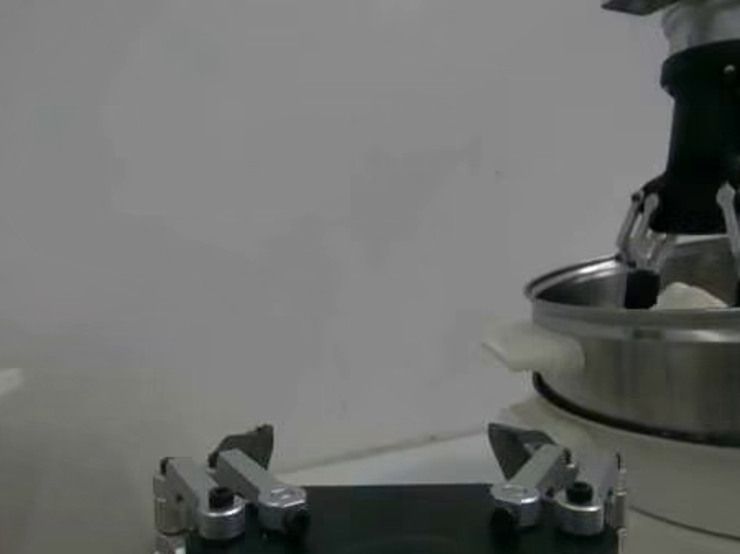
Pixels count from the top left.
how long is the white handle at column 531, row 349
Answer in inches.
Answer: Approximately 2.7 in.
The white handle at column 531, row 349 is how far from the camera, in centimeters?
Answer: I'd estimate 35.0 cm.
